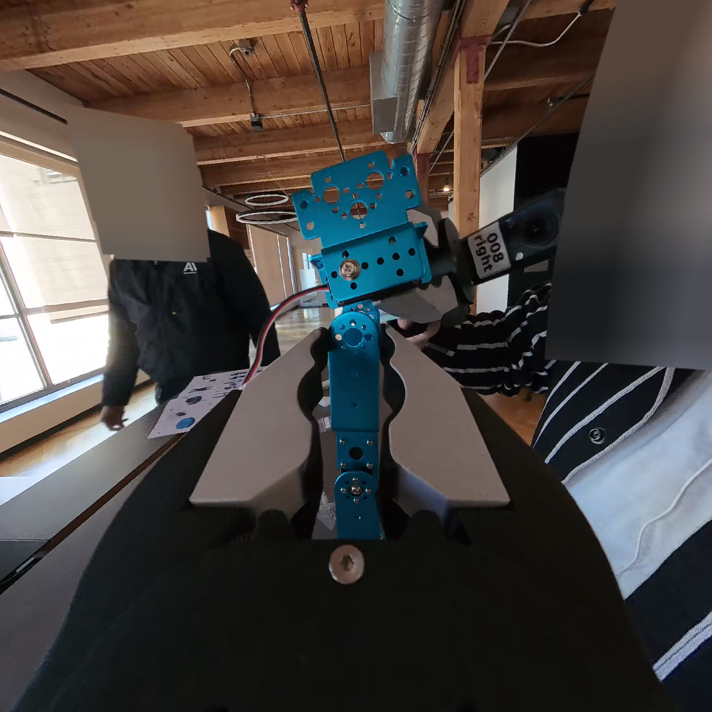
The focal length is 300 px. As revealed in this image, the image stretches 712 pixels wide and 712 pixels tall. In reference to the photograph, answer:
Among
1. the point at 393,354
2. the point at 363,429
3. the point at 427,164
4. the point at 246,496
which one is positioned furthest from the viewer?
the point at 427,164

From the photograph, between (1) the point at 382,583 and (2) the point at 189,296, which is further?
(2) the point at 189,296

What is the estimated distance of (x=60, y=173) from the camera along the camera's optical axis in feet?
11.144

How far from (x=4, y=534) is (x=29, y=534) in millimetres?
39

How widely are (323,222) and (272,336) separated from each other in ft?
2.982

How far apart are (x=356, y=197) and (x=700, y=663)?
0.325 metres

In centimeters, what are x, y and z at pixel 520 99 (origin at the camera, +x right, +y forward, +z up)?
(226.5, 411.5, 352.7)

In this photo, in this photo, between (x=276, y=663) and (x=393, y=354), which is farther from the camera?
(x=393, y=354)

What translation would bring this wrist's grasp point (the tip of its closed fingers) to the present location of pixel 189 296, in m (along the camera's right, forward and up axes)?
(-0.514, 0.771, 0.169)

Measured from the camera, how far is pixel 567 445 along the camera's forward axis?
11.20 inches

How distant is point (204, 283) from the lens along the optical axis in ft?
3.057

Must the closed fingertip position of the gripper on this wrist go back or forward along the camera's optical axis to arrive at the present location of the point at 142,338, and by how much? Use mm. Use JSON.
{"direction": "forward", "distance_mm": 801}

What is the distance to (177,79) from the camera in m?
3.216

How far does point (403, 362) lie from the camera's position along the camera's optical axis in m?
0.106

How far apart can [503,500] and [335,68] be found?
447.4 centimetres

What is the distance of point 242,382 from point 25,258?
3.903m

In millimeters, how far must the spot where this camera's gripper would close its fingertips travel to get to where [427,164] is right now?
5254

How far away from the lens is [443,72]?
264.0cm

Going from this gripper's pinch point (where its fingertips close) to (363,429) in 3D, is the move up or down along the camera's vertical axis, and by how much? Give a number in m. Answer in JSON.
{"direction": "down", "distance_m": 0.052}

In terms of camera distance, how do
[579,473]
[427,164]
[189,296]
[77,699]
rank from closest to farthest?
[77,699], [579,473], [189,296], [427,164]

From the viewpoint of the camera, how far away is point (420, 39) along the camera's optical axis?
1931 mm

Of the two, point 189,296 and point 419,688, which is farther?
point 189,296

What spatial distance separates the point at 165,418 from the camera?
2.341 feet

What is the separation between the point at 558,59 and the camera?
10.180 ft

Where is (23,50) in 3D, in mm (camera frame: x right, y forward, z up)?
(-2606, 2339, 2388)

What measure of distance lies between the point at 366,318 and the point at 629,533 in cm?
25.9

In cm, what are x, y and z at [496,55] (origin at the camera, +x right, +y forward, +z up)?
(119.3, 253.3, 254.6)
